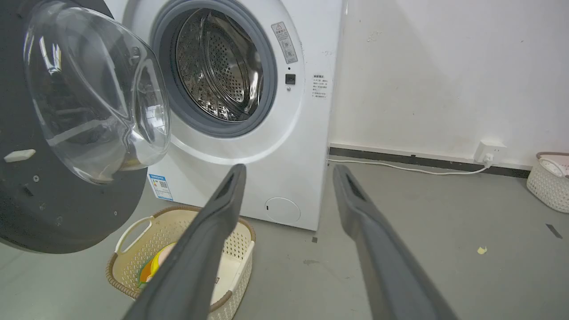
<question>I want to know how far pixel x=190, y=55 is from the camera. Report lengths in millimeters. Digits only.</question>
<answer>669</answer>
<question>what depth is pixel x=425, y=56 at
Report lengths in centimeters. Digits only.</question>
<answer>82.7</answer>
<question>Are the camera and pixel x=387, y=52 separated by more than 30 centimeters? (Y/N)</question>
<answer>Y</answer>
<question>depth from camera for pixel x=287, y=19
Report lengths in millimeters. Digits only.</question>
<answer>424</answer>
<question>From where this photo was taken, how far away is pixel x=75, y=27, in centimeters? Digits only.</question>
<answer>26.4</answer>
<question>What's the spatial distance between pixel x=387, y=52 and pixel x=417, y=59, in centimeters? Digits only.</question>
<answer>11.9</answer>
